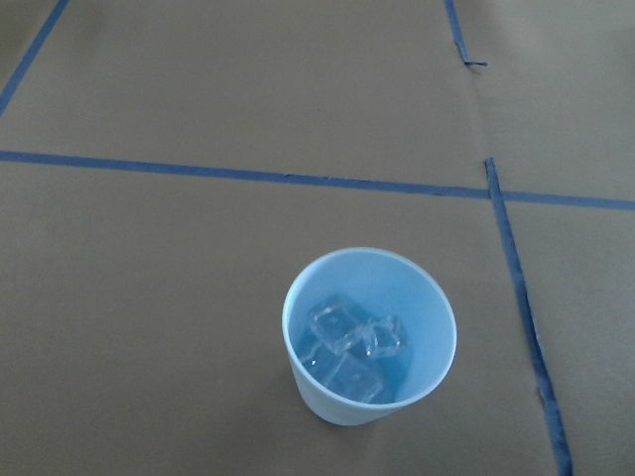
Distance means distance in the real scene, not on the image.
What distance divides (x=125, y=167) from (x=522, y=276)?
30.1cm

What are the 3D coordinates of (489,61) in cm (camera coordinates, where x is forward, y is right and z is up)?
(46.3, 17.2, 18.0)

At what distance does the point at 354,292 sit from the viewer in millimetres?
252

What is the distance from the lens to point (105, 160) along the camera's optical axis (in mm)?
351

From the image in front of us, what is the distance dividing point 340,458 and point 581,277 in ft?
0.70

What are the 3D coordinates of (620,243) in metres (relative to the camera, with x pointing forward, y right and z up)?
(0.348, 0.229, -0.002)

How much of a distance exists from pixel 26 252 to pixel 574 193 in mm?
408

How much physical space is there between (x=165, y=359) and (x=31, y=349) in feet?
0.26

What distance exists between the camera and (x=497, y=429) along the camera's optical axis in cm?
26.4

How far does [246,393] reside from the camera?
264 millimetres

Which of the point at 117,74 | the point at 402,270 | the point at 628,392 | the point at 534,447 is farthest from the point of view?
the point at 117,74

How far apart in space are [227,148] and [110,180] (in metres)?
0.09

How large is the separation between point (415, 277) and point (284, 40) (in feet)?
1.06

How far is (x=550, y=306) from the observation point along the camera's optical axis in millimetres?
312

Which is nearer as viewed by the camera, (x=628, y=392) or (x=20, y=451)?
(x=20, y=451)

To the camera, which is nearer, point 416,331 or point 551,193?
point 416,331

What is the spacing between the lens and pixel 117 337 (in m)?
0.28

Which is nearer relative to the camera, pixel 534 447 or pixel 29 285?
pixel 534 447

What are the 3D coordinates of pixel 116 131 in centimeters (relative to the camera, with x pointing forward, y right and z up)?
(36.8, -16.1, 8.7)

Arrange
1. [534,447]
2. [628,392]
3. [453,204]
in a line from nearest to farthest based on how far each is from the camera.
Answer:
1. [534,447]
2. [628,392]
3. [453,204]

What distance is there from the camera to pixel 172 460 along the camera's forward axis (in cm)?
24.2

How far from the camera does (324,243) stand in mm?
325

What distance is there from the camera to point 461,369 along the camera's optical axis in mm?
283
